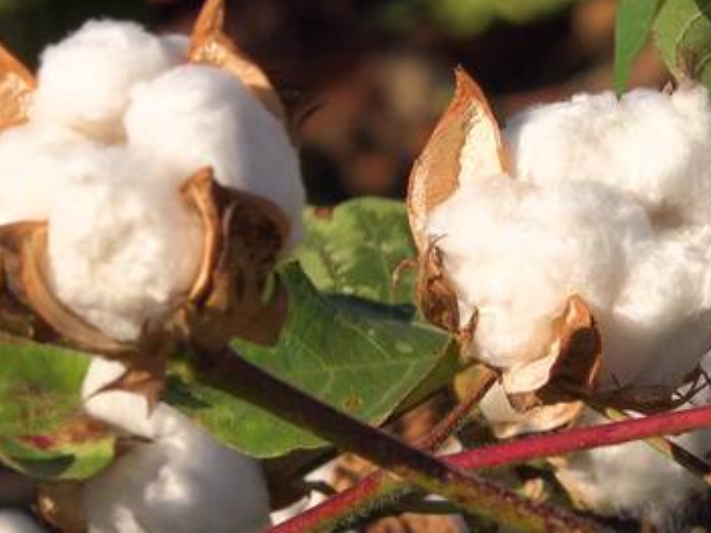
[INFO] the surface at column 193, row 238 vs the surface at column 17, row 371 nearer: surface at column 193, row 238
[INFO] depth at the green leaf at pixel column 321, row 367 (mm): 725
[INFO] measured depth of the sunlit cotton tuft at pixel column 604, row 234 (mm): 633
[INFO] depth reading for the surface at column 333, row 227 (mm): 818
